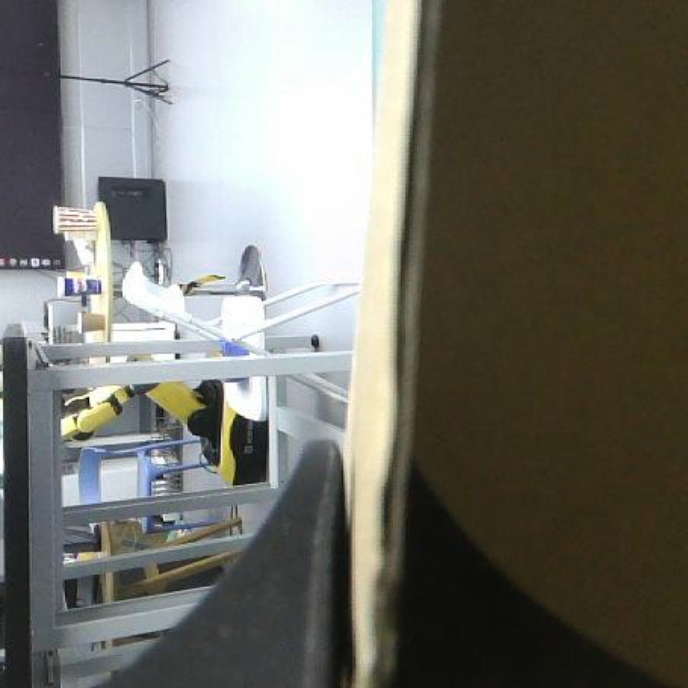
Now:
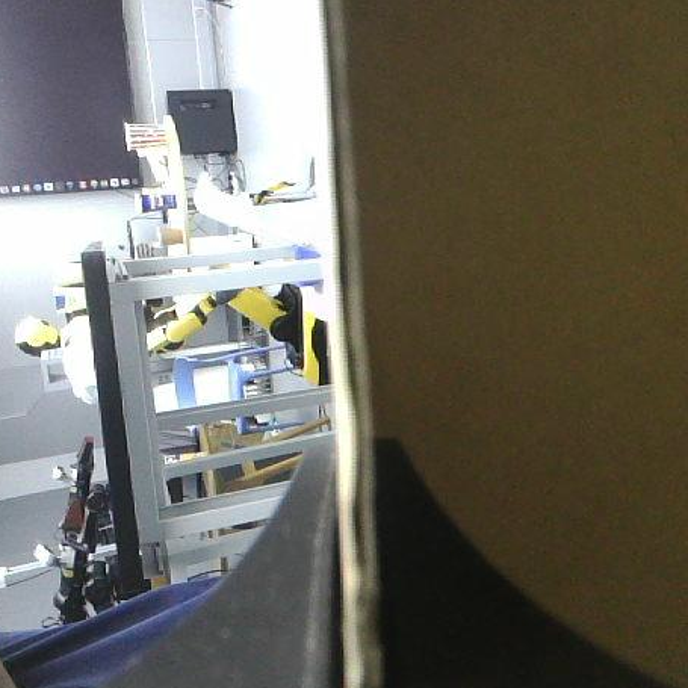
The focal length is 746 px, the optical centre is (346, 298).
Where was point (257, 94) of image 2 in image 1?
[191, 187]
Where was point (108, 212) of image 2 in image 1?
[26, 292]
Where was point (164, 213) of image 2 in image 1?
[84, 297]
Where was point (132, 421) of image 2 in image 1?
[37, 514]
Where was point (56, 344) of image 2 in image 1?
out of view
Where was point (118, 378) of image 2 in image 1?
[27, 468]
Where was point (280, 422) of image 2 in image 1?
[187, 522]
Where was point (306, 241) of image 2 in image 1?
[233, 336]
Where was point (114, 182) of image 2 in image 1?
[34, 261]
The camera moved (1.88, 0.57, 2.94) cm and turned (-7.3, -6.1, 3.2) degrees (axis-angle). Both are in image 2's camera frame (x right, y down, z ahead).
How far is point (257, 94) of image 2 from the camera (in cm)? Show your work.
Same point in image 1: (191, 187)
Lens distortion: small
Without the rotation = (191, 187) rotated by (7.3, 6.1, -3.2) degrees = (261, 97)
Disparity in x = 261 − 257 = 4 px, too small to triangulate
Depth ≈ 513.6 cm
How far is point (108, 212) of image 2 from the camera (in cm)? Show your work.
Same point in image 1: (26, 292)
Lens distortion: small
Without the rotation = (26, 292) rotated by (7.3, 6.1, -3.2) degrees = (112, 214)
Disparity in x = 112 − 108 = 4 px, too small to triangulate
Depth ≈ 599.2 cm
